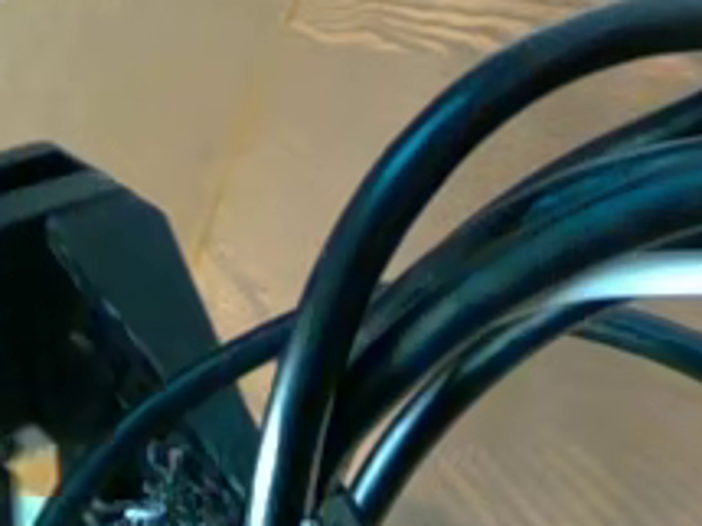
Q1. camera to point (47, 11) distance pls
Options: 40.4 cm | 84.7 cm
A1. 84.7 cm

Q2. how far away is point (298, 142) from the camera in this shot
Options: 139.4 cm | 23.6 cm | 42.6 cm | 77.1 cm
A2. 77.1 cm

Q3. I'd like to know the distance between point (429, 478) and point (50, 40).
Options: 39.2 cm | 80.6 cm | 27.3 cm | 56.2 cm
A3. 56.2 cm

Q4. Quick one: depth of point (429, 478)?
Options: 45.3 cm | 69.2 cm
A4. 45.3 cm

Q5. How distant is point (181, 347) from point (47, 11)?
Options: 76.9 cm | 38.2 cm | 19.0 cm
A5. 76.9 cm

